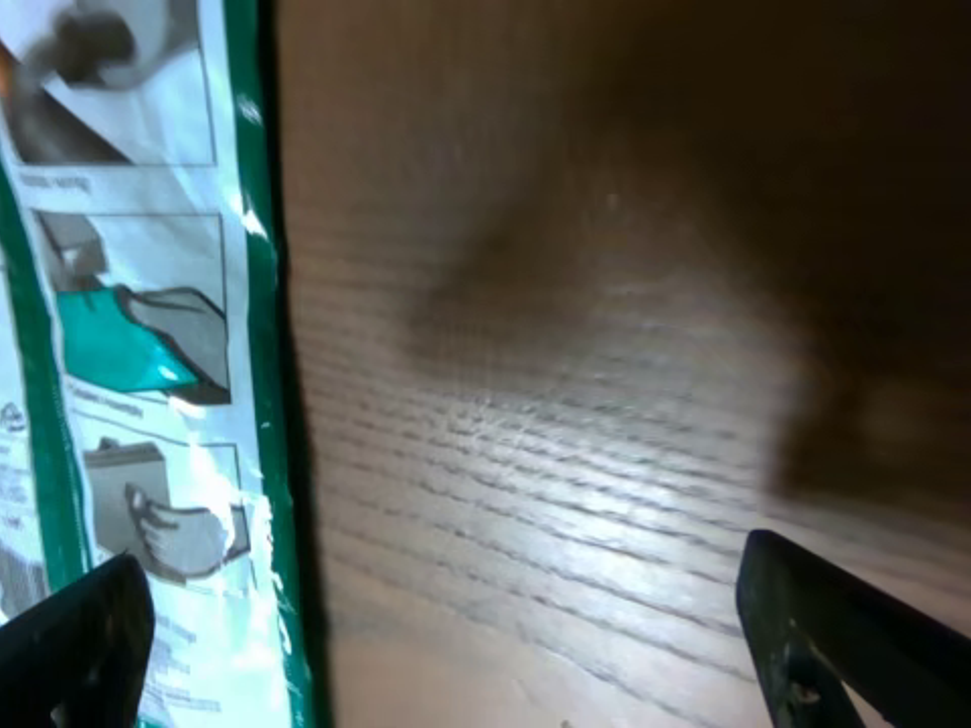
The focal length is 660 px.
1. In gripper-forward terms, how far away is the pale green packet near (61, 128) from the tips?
8.1 cm.
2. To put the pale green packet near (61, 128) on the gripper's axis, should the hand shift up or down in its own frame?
Go up.
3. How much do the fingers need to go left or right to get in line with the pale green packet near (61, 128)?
Maybe 8.2 cm left.
